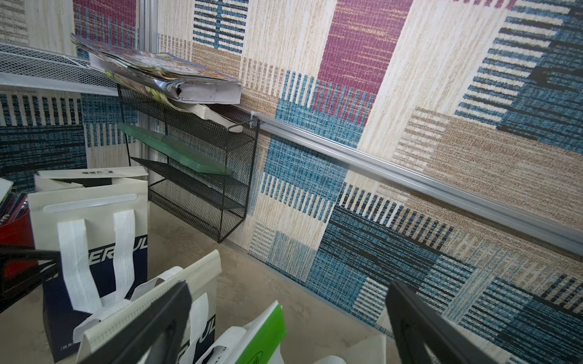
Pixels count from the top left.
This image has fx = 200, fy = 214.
The surface at x=77, y=191 — depth (metres)?
Answer: Roughly 0.26 m.
The surface at x=502, y=193 — depth (metres)?
Answer: Roughly 0.39 m.
The surface at x=51, y=98 — depth (metres)?
Answer: Roughly 0.47 m.
The surface at x=412, y=55 — depth (metres)?
Answer: Roughly 0.38 m.
The surface at x=393, y=95 — depth (metres)?
Answer: Roughly 0.41 m.
